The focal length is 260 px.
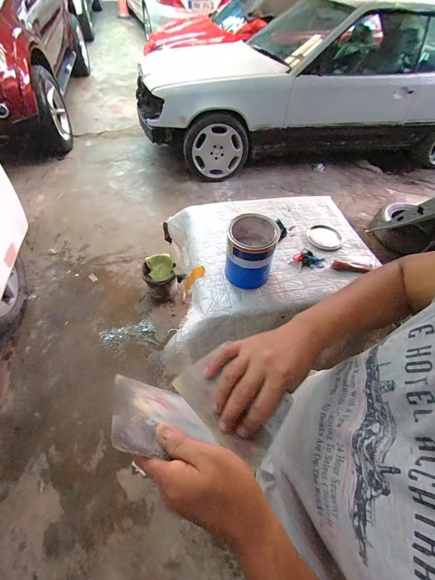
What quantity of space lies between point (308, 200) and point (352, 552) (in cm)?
125.2

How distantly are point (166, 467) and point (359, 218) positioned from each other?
276.2 cm

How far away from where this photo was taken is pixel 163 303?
168.3 cm

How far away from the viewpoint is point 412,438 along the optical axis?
242mm

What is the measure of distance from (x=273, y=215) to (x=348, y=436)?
1032 millimetres

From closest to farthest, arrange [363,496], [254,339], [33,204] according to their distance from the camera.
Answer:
[363,496]
[254,339]
[33,204]

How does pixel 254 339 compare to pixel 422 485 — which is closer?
pixel 422 485

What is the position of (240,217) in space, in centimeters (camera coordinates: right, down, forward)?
(7.6, -23.9, 85.7)

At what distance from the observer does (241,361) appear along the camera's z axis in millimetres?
313

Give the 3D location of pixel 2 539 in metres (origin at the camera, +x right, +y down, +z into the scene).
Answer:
(-0.899, 1.039, 1.077)

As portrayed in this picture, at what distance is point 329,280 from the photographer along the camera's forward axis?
37.71 inches

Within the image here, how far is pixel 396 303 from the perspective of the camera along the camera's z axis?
0.380 metres

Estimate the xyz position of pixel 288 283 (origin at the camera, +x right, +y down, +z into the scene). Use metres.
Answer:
(0.257, -0.023, 0.934)

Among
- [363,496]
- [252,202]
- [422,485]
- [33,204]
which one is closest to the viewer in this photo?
[422,485]

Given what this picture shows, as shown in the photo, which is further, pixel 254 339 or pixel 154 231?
pixel 154 231

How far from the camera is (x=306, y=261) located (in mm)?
1001

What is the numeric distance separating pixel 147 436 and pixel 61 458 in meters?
1.385

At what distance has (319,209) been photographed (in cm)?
122.9

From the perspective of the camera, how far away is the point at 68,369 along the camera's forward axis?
1.453 meters

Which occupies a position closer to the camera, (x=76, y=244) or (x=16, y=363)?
(x=16, y=363)

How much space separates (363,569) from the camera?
0.225 metres

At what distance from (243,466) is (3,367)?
5.746 feet

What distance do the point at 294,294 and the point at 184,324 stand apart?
0.400 metres
